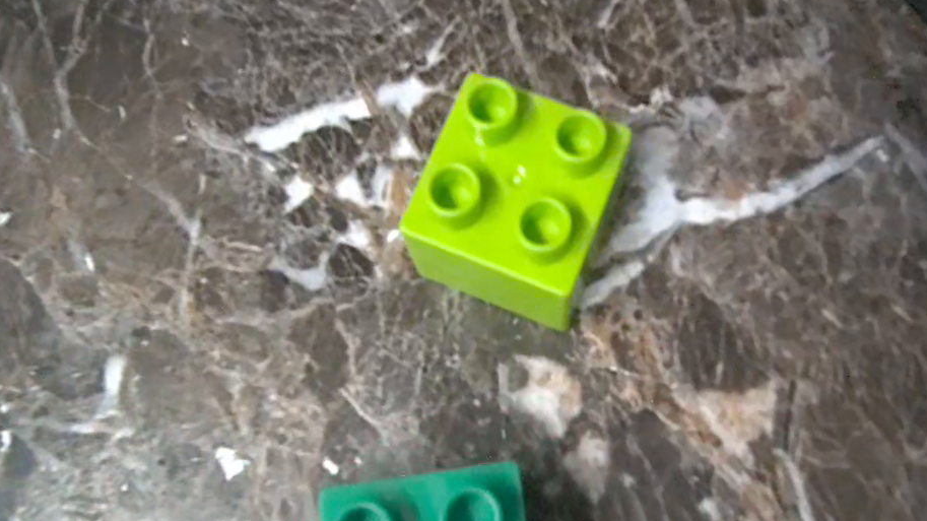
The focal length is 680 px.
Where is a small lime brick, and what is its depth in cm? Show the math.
Position in the image: (525, 167)
Edge pixels: (425, 166), (599, 231)
Size in pixels = sqrt((599 - 425)**2 + (231 - 166)**2) = 186 px
True size ~ 3.1 cm
Depth = focal length * true size / size in pixels = 680 * 3.1 / 186 = 11.3 cm
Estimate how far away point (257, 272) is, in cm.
13.6
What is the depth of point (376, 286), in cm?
13.4
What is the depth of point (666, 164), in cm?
13.8
